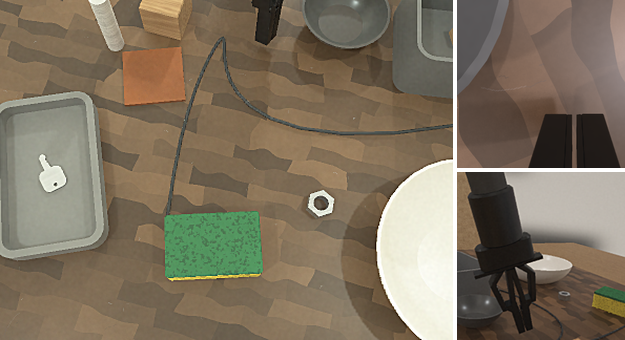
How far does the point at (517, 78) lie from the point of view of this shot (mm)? 125
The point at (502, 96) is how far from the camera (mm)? 125
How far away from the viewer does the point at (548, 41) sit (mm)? 125
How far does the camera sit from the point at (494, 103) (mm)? 125
